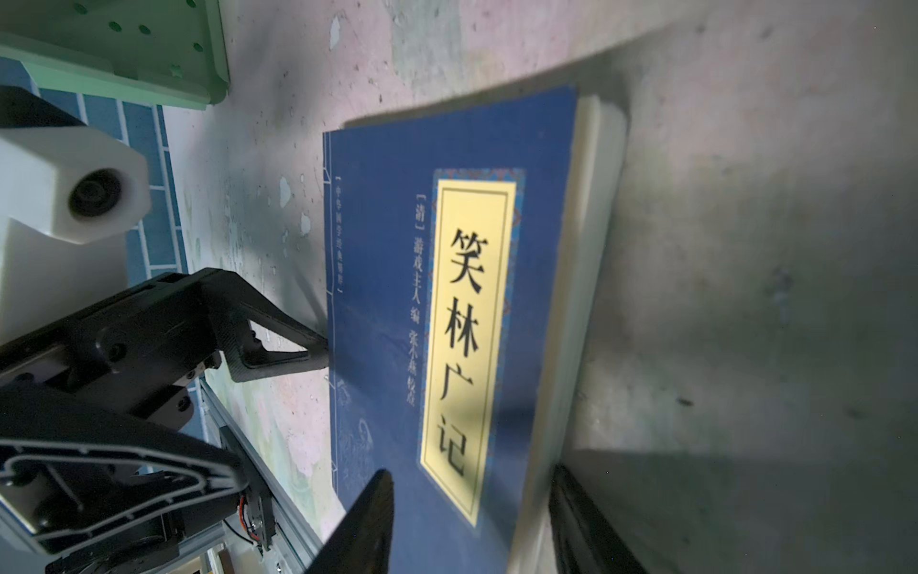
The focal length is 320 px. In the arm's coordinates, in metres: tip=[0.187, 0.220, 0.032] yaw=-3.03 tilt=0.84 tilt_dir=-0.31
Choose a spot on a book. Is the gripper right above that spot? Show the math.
Book: pixel (387, 249)
Spot straight below the gripper: (463, 485)
Gap right in the picture ~ -0.037 m
Gap up in the picture ~ 0.063 m
Picture right, in the arm's axes = (cos(yaw), sin(yaw)) = (cos(-3.03), sin(-3.03)) = (-0.994, -0.111)
Picture up, in the arm's axes = (-sin(yaw), cos(yaw)) = (0.111, -0.994)
Move = gap right * picture right + gap up * picture up = -0.037 * (-0.994, -0.111) + 0.063 * (0.111, -0.994) = (0.044, -0.059) m
New position = tip + move = (0.187, 0.220) + (0.044, -0.059) = (0.231, 0.161) m
Distance to move = sqrt(0.044**2 + (-0.059)**2) = 0.074 m
Lined up (within 0.02 m)? 0.074 >= 0.02, so no
